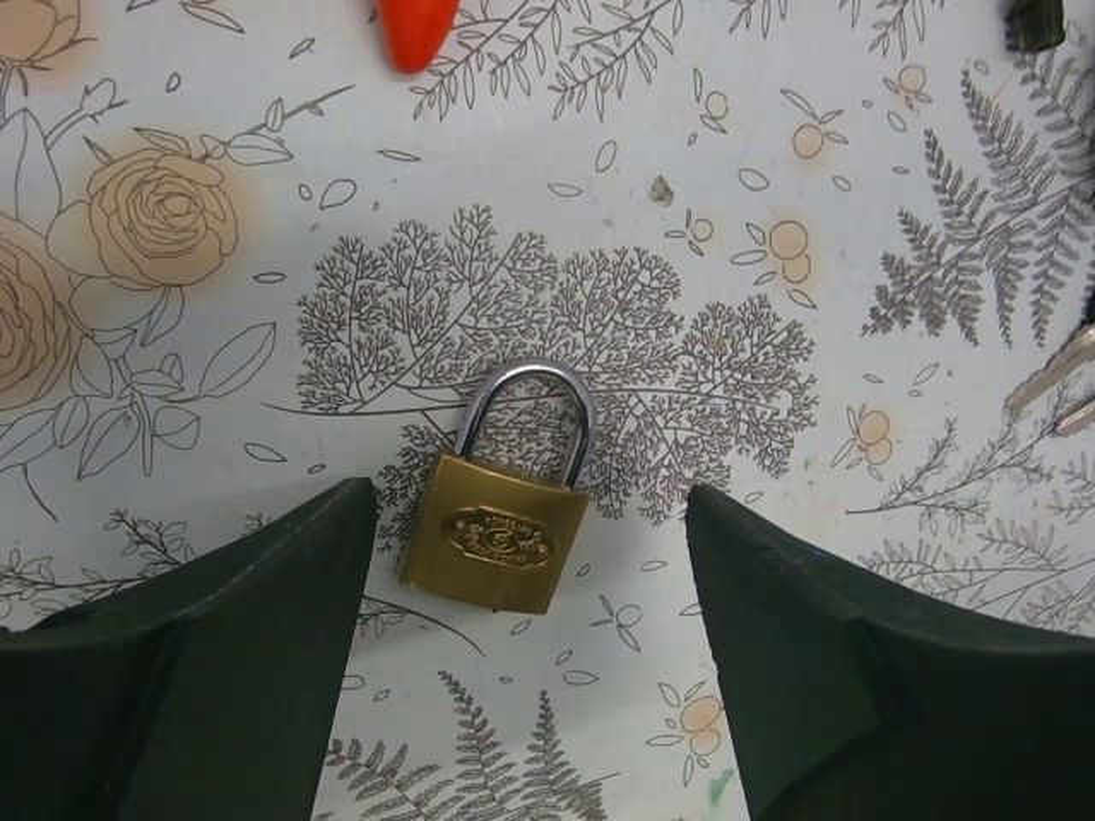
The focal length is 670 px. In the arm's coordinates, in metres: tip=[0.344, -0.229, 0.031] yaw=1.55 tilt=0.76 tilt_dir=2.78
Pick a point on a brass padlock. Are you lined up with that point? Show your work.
Brass padlock: at (500, 543)
Spot straight below the gripper: (522, 492)
Error right in the image ≈ -0.005 m
Error up in the image ≈ -0.011 m
Image right, in the arm's axes = (cos(yaw), sin(yaw)) = (cos(1.55), sin(1.55)) = (0.021, 1.000)
Image up, in the arm's axes = (-sin(yaw), cos(yaw)) = (-1.000, 0.021)
Move = error right × image right + error up × image up = -0.005 × (0.021, 1.000) + (-0.011) × (-1.000, 0.021) = (0.011, -0.005) m
New position = tip + move = (0.344, -0.229) + (0.011, -0.005) = (0.355, -0.234) m
Length of the move = √(0.011² + (-0.005)²) = 0.012 m
Lined up (within 0.02 m)? 0.012 < 0.02, so yes
